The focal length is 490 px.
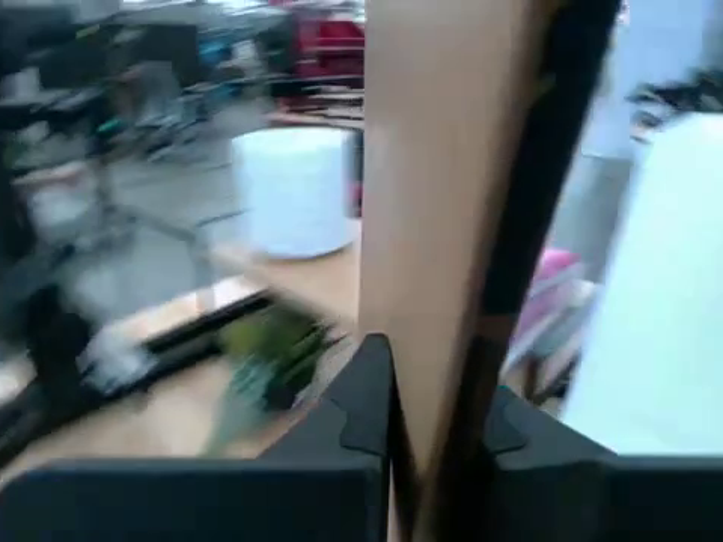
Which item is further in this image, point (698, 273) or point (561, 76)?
point (698, 273)

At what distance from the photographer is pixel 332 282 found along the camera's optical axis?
0.48 metres

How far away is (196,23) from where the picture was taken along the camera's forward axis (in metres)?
3.83

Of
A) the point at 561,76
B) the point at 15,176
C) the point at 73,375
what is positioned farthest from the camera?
the point at 73,375

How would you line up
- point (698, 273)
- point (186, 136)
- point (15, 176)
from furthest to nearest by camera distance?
point (186, 136) → point (15, 176) → point (698, 273)

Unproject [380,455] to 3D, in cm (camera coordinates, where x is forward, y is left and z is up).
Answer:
(5.7, -0.2, -2.2)

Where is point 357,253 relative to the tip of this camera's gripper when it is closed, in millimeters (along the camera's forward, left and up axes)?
(430, 16, 38)

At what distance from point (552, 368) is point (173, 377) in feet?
1.47

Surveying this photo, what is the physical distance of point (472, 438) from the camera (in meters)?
0.06

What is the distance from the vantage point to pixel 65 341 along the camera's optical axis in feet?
1.57

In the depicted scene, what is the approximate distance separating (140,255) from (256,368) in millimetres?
2574

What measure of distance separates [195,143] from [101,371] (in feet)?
12.79

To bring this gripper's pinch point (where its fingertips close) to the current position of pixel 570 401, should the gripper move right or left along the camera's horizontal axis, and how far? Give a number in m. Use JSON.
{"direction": "right", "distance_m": 0.108}

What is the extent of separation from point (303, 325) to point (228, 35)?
4.05 meters

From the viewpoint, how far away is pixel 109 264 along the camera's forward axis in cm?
267.9

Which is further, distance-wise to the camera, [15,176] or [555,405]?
[15,176]

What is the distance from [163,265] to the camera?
2642 mm

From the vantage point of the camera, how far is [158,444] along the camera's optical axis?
19.05 inches

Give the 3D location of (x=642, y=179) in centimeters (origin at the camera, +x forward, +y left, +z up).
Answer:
(31.0, -18.0, 5.8)

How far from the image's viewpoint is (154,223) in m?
3.24

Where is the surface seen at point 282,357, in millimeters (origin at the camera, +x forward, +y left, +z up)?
(478, 77, -84)

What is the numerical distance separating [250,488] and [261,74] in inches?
172.37

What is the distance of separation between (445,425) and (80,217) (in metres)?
3.58

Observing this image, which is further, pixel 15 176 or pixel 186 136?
pixel 186 136

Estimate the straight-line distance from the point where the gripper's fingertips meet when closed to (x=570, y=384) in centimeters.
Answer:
24.1

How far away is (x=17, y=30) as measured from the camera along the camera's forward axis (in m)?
0.39

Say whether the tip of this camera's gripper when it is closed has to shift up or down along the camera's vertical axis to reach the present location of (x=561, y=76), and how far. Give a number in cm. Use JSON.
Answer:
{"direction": "up", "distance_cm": 3.6}
